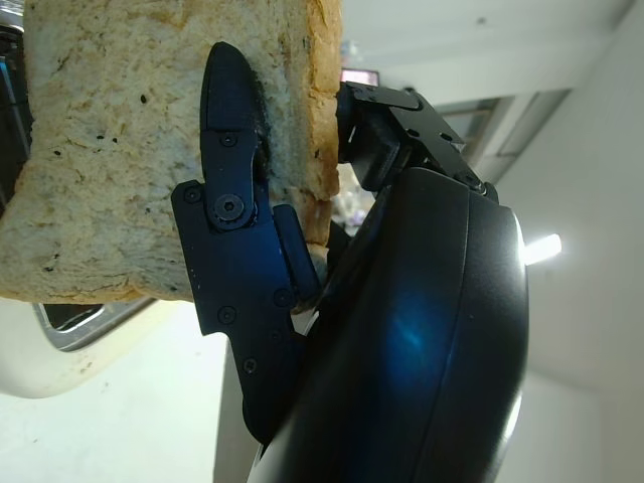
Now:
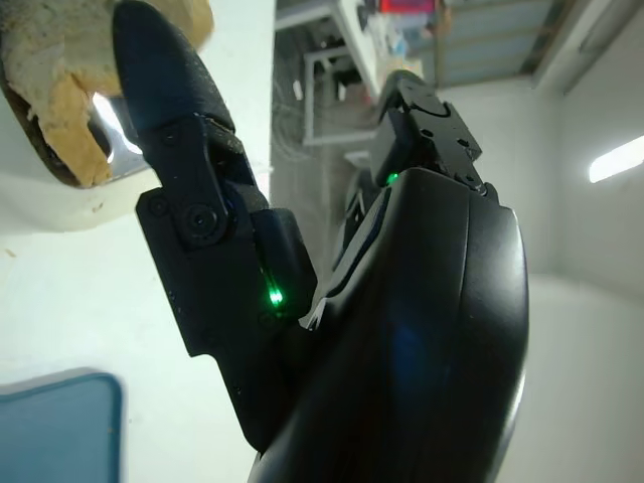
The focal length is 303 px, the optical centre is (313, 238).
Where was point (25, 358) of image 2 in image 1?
out of view
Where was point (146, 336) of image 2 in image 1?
[88, 463]
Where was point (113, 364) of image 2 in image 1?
out of view
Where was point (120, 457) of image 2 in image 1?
out of view
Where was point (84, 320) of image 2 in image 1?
[22, 450]
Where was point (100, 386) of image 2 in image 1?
out of view
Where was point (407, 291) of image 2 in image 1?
on the gripper
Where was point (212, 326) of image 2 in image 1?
on the gripper
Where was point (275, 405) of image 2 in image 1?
on the gripper
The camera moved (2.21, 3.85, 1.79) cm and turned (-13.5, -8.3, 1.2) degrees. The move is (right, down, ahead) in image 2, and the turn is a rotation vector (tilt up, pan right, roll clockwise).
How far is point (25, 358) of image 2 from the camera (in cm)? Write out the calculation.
Same point in image 1: out of view, so can't triangulate
Depth ≈ 25.0 cm
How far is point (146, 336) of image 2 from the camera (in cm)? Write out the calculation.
Same point in image 1: (88, 463)
Lens distortion: too large to triangulate
Depth ≈ 36.5 cm
